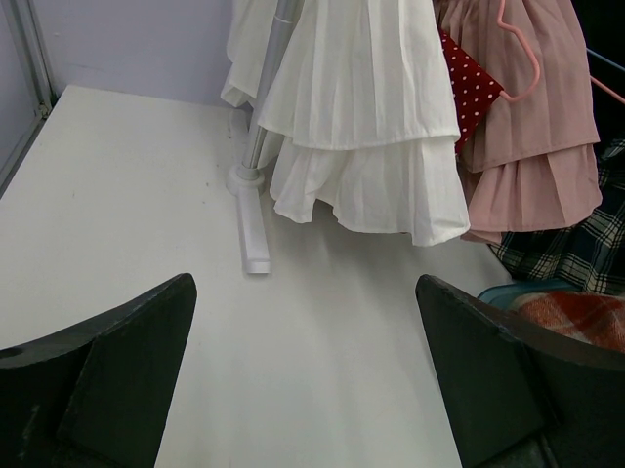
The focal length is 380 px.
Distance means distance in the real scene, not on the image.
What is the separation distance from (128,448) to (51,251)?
17.06 inches

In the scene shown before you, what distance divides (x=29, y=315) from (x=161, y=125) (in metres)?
0.39

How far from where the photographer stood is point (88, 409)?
0.254 feet

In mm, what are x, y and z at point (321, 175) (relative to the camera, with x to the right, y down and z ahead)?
(8, -65, 399)

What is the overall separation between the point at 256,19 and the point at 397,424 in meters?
0.51

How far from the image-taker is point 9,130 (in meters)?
0.57

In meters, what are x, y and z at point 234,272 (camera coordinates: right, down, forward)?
(-0.101, 0.045, 0.486)

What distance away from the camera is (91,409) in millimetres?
79

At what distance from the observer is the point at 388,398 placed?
16.62 inches

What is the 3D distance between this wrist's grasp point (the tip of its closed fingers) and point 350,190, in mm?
239

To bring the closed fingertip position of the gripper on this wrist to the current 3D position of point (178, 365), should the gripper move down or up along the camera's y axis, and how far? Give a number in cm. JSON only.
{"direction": "down", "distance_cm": 2.5}

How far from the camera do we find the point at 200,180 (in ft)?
1.92

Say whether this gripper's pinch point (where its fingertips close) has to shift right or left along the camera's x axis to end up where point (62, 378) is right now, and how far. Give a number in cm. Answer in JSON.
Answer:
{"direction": "left", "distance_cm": 4.4}

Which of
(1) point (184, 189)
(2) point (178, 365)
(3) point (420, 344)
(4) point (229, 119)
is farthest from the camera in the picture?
(4) point (229, 119)

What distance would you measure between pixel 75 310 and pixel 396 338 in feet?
1.21

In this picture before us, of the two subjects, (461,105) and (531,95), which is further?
(461,105)

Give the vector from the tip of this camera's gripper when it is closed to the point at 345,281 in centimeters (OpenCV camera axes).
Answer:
(4.5, 4.1, 37.3)

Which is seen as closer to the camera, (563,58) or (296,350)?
(563,58)

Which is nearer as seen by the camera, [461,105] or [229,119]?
[461,105]

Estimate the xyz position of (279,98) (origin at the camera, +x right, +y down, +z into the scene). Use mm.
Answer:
(-39, -156, 427)

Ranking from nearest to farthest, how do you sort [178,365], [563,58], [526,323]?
1. [526,323]
2. [178,365]
3. [563,58]

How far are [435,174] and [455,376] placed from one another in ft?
0.73

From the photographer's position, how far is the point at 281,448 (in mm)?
360

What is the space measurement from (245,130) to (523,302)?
536 millimetres

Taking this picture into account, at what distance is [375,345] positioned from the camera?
0.47 meters

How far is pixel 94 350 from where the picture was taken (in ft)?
0.26

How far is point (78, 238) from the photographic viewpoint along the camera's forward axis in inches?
18.16
